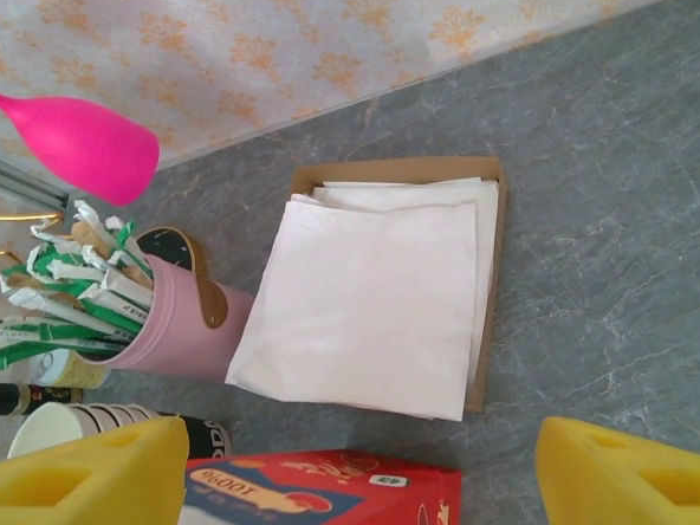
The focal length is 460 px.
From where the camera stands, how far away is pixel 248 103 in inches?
23.45

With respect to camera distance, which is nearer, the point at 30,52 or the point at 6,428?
the point at 30,52

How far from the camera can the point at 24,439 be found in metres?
0.37

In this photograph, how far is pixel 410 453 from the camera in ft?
1.32

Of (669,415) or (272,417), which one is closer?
(669,415)

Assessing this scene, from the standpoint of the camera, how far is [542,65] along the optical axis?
1.523 ft

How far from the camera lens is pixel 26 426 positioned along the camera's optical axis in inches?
14.56

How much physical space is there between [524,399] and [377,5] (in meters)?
0.40

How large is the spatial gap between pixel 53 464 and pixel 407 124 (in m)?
0.49

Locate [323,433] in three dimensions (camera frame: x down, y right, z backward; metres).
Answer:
(0.165, -0.026, -0.445)

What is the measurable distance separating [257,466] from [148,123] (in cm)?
53.2

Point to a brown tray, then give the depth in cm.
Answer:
[490, 282], 39.3 cm

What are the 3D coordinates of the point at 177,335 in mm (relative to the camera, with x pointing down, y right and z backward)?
(63, -150, -405)

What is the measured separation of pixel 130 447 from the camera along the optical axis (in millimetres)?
77

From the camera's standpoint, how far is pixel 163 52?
0.52m

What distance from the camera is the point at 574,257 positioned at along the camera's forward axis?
0.39 meters

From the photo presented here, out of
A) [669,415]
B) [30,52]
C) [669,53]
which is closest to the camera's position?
[669,415]

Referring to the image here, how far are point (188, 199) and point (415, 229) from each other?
350mm
